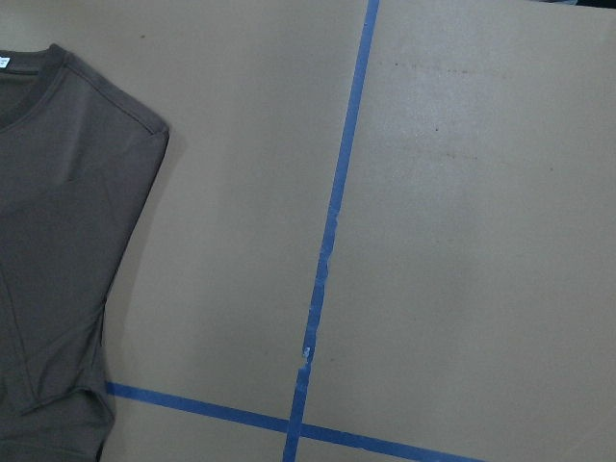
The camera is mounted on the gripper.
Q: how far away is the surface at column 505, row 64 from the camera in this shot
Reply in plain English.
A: About 39.5 centimetres.
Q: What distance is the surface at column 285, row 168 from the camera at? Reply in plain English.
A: Close to 39.4 centimetres.
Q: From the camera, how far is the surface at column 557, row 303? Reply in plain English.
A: Its depth is about 35.3 centimetres.
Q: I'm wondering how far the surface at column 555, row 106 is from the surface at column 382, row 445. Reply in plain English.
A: I get 31.8 centimetres.
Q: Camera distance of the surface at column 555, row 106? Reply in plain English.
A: 38.4 centimetres, roughly.
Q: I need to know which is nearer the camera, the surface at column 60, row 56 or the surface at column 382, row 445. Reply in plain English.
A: The surface at column 382, row 445 is nearer.
